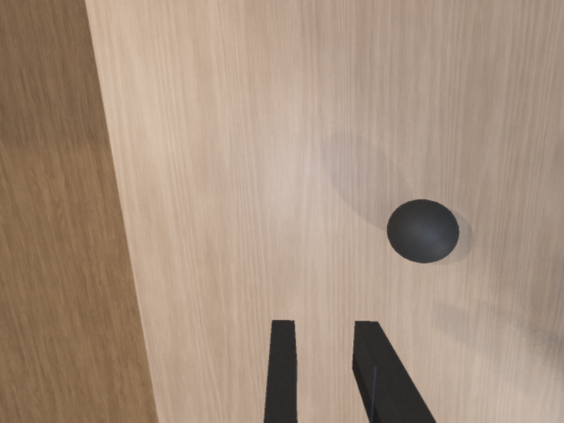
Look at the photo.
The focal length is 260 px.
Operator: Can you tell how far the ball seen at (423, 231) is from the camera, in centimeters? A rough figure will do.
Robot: Approximately 21 centimeters.
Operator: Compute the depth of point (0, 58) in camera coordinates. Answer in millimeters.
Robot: 989 millimeters from the camera.
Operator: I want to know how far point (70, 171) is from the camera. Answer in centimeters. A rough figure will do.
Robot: I'd say 107 centimeters.
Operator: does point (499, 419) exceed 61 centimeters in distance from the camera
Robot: no
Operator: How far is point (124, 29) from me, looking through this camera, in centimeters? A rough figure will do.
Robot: 22 centimeters or so.
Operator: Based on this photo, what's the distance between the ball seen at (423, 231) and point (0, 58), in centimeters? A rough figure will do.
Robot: Looks like 153 centimeters.
